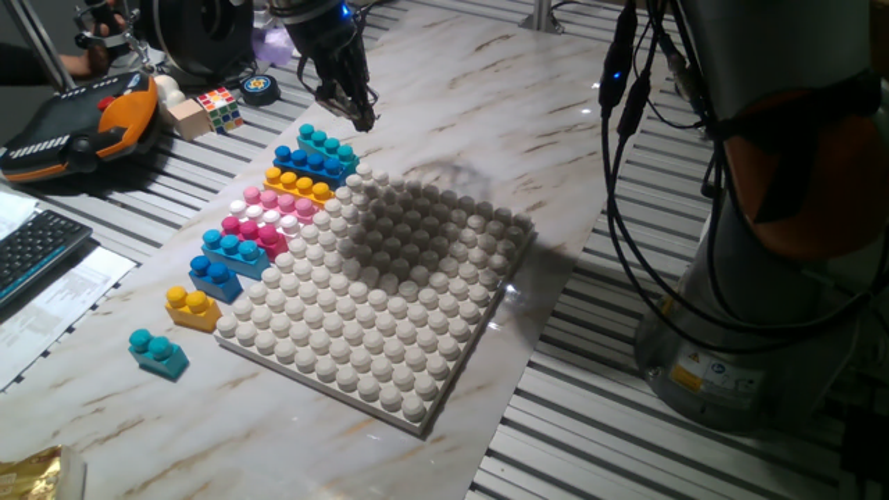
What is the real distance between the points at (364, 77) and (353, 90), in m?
0.048
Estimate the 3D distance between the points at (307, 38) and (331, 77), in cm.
5.0
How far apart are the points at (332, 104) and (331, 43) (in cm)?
7.2
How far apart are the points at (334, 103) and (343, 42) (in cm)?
7.0
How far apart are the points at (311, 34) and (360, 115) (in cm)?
13.2
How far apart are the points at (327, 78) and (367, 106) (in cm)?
9.3
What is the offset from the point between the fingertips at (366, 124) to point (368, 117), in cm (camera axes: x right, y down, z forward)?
0.4, -0.8, -0.3
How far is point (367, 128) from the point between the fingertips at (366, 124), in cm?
1.4
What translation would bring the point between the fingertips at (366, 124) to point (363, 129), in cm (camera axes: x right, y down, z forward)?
-0.2, 1.0, -1.5
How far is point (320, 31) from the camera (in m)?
0.700
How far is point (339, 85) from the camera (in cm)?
76.1
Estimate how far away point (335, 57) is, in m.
0.741
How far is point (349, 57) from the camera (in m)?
0.769
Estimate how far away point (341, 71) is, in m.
0.752
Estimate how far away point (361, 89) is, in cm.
80.3
